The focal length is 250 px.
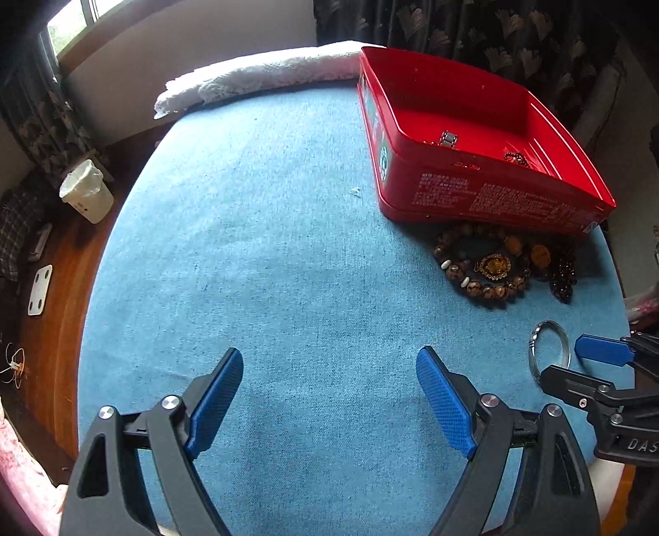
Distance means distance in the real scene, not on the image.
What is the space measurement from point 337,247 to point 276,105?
0.214m

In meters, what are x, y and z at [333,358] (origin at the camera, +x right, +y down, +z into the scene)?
(0.002, 0.043, 0.135)

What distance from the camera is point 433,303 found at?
14.8cm

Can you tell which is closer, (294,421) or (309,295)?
(294,421)

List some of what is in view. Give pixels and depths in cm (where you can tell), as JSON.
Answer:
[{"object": "white lace cloth", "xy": [255, 78]}, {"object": "white bin", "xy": [86, 193]}, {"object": "box", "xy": [473, 181], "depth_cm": 12.8}, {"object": "bangle", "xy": [550, 351]}]

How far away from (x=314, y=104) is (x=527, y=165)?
0.257 m

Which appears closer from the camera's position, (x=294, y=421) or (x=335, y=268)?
(x=294, y=421)

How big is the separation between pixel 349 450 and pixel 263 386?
59 millimetres

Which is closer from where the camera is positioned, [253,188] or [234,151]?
[253,188]

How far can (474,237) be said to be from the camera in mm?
165

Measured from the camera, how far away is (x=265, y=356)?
0.136m

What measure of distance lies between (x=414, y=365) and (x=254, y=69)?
37.2cm

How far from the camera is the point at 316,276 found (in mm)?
155

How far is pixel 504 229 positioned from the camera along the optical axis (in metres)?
0.163

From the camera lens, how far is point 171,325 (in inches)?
5.57

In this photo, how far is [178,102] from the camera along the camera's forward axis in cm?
24.4

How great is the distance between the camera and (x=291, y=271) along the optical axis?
15.6cm

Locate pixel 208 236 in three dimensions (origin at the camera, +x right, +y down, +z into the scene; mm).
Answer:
(-89, -32, 168)
